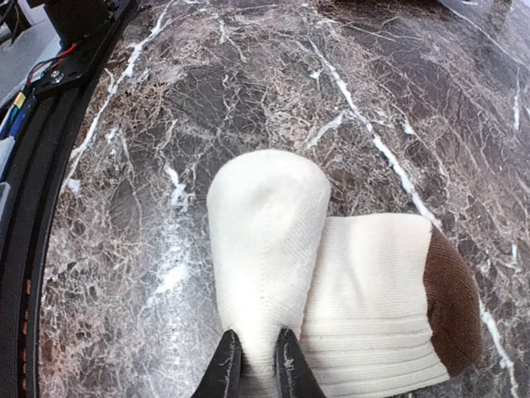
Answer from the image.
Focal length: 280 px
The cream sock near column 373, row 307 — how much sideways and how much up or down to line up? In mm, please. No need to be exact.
right by 44 mm, up by 8 mm

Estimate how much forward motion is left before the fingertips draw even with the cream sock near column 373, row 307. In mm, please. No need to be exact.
8 mm

